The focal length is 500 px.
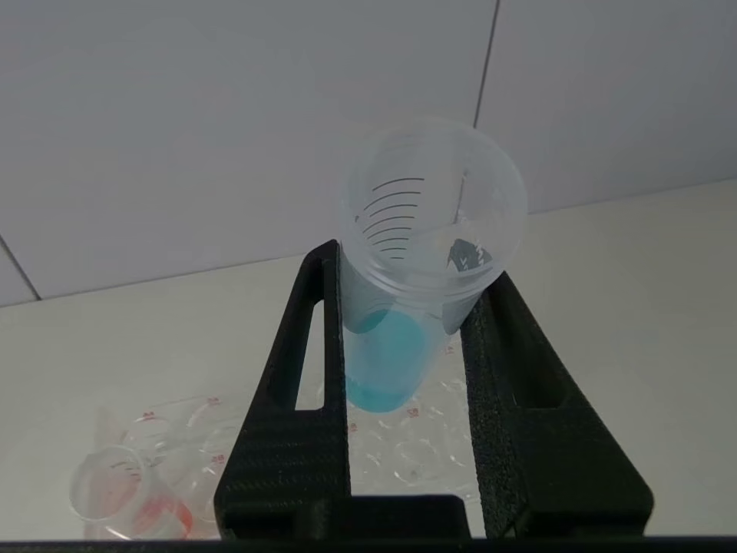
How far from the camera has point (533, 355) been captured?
0.090 meters

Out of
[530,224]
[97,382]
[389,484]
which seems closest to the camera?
[389,484]

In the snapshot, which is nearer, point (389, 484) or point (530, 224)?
point (389, 484)

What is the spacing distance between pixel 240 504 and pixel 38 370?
0.403m

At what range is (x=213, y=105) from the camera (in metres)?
0.356

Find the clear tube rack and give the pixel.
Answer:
[411,453]

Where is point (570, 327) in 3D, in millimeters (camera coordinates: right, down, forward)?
(174, 44, 431)

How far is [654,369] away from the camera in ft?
1.320

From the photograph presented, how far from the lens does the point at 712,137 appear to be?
53.2 centimetres

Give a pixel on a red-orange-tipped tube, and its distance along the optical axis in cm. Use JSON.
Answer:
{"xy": [134, 499], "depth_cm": 29.1}

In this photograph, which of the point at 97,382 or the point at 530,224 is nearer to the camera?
the point at 97,382

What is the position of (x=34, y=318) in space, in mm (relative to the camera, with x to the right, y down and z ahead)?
(-289, 36, 420)

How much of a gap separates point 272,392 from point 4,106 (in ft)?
1.137

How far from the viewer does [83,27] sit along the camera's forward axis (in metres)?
0.298

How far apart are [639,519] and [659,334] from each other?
16.64 inches

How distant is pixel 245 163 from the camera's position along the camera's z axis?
0.396 meters

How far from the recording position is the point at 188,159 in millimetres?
379

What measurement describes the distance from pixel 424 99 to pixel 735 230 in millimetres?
380

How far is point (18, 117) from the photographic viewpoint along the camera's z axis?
0.323 metres
